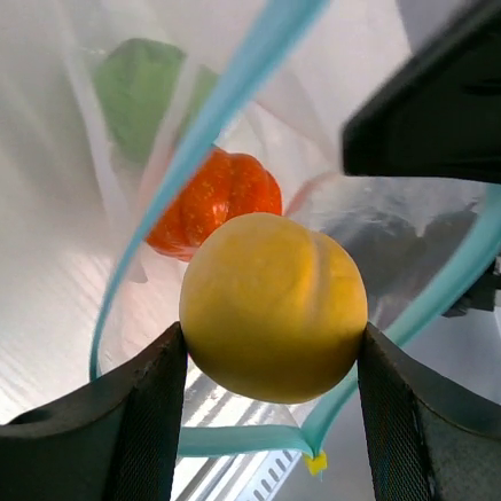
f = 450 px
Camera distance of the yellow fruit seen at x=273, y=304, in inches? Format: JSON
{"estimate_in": 4.9}
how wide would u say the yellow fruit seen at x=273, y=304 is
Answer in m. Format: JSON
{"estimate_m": 0.056}
